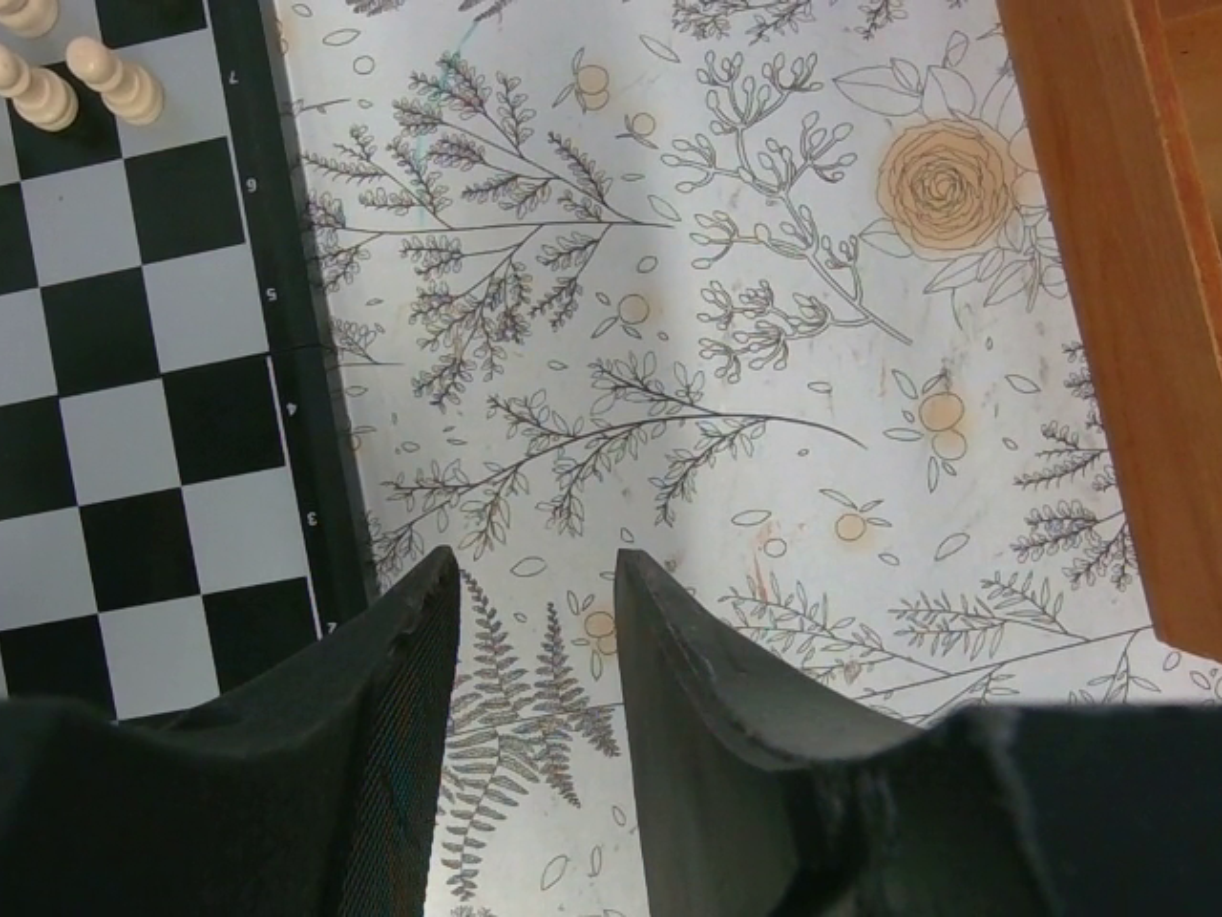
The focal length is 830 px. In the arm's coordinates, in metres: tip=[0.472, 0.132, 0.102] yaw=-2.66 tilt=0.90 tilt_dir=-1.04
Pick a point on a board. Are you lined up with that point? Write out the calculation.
Board: pixel (42, 514)
Spot straight below the gripper: (565, 536)
Gap right in the picture: about -0.151 m
Gap up in the picture: about 0.008 m
Picture right, in the arm's axes = (cos(yaw), sin(yaw)) = (cos(-2.66), sin(-2.66)) = (-0.886, -0.463)
Picture up, in the arm's axes = (-sin(yaw), cos(yaw)) = (0.463, -0.886)
Move = gap right * picture right + gap up * picture up = -0.151 * (-0.886, -0.463) + 0.008 * (0.463, -0.886) = (0.137, 0.063) m
Goal = tip + move = (0.472, 0.132) + (0.137, 0.063) = (0.609, 0.195) m
Length of the move = sqrt(0.137^2 + 0.063^2) = 0.151 m
Lined up (within 0.02 m)? 0.151 >= 0.02, so no
